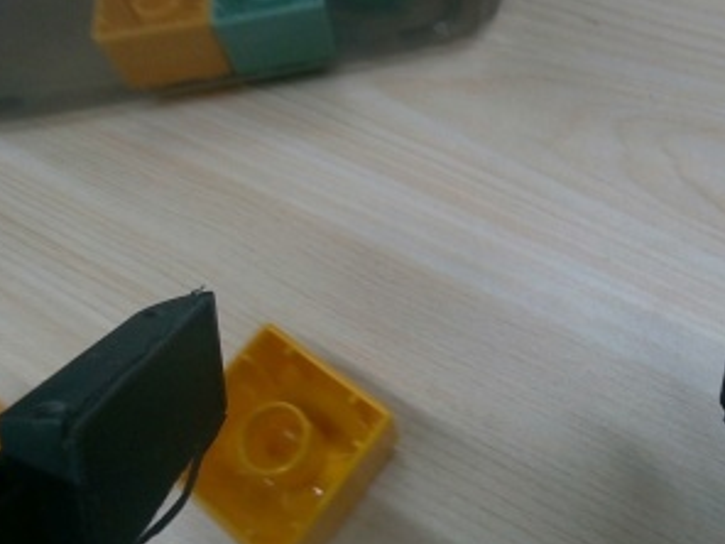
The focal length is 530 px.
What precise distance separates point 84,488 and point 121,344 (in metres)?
0.020

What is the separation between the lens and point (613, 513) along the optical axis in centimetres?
10.1

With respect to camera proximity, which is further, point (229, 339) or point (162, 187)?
point (162, 187)

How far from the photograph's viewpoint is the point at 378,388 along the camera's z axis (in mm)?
121

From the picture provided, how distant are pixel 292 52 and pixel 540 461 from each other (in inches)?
5.24

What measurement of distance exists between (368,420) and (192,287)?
0.062 meters

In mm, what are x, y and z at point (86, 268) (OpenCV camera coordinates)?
(-72, -1, 149)

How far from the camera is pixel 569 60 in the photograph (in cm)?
16.4

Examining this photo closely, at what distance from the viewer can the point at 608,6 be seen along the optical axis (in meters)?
0.175

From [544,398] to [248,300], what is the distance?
75 millimetres

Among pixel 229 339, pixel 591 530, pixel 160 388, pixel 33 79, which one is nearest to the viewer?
pixel 160 388

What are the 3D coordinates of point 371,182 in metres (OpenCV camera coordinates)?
(0.003, -0.025, 0.150)

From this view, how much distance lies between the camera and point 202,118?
0.564ft

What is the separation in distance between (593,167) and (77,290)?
0.142 metres

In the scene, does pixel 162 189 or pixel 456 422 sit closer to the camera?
pixel 456 422

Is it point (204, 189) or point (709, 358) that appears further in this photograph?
point (204, 189)

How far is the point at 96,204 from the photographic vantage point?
6.30 inches

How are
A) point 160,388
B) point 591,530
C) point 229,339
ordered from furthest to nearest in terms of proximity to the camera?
1. point 229,339
2. point 591,530
3. point 160,388

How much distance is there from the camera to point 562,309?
0.124 m

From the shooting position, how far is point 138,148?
16.9cm

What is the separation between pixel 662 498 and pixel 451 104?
0.119m

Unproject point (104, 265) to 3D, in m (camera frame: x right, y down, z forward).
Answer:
(-0.068, -0.002, 0.149)

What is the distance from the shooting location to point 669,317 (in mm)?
119
